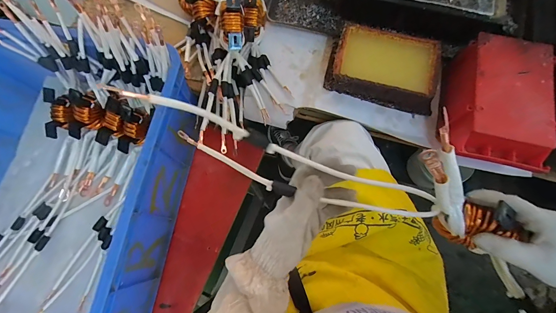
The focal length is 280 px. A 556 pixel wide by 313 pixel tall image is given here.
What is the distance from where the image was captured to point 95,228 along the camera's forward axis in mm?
599

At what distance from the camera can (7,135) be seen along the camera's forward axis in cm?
63.8

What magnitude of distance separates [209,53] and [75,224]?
463 millimetres

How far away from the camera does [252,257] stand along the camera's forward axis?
0.35 m

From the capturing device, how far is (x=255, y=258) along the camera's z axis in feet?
1.14

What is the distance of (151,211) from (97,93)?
271 millimetres

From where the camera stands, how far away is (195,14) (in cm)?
60.5

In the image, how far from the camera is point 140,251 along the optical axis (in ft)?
1.73

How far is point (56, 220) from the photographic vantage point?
0.61m

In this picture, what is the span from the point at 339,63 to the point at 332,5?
0.612ft

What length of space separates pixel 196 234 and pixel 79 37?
44.0 cm

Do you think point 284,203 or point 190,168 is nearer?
point 284,203

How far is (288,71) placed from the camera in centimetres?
62.2

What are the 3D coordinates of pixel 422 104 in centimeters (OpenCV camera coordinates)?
(29.2, -10.5, 56.2)

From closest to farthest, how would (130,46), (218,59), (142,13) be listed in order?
(142,13) → (130,46) → (218,59)

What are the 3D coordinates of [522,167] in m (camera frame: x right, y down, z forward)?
(0.435, 0.019, 0.489)

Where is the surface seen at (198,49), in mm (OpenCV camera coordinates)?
(-171, -232, 615)

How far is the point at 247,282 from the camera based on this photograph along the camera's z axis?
0.33m

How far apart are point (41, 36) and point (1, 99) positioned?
0.20 meters

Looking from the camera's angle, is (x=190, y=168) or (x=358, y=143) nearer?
(x=358, y=143)

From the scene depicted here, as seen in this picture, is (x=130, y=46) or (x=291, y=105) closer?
(x=130, y=46)

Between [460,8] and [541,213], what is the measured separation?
43.1 centimetres

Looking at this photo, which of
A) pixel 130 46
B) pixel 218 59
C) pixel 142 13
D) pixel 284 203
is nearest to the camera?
pixel 284 203
